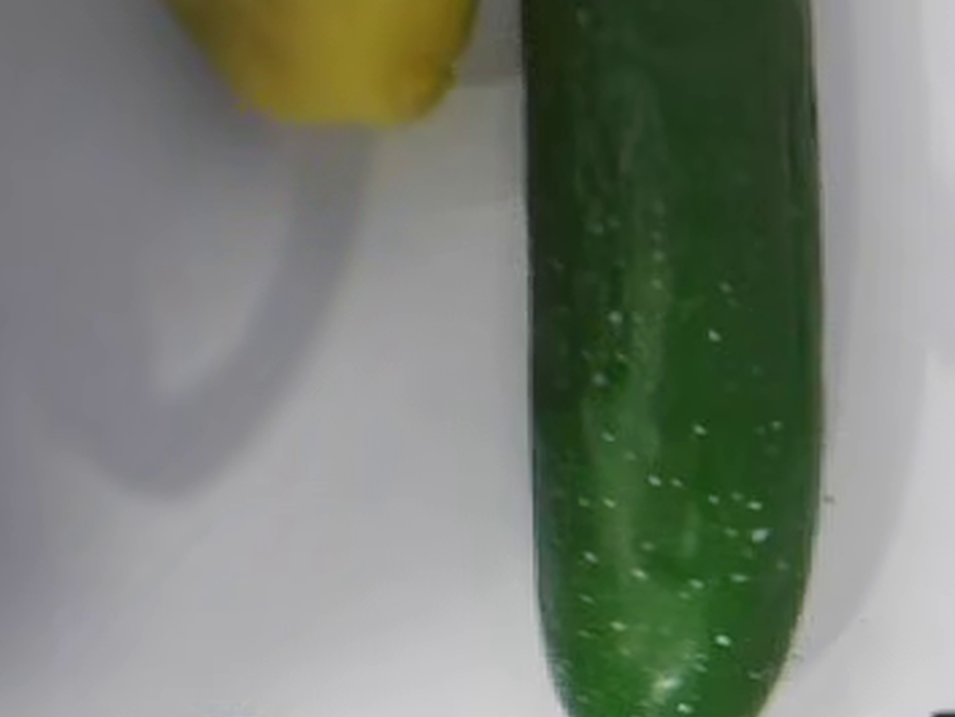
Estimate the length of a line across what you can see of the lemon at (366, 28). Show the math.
Physical size: about 4.2 cm
Endpoints: (185, 28), (472, 28)
Size in the image = 472 - 185 = 287 px
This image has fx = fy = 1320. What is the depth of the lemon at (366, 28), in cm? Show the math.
Depth = focal length * physical size / size in the image = 1320 * 4.2 / 287 = 19.3 cm
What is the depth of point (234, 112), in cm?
22.2
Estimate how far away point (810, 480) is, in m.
0.198
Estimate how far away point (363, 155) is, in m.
0.222
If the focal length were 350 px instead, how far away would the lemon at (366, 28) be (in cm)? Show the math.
Depth = focal length * physical size / size in the image = 350 * 4.2 / 287 = 5.1 cm
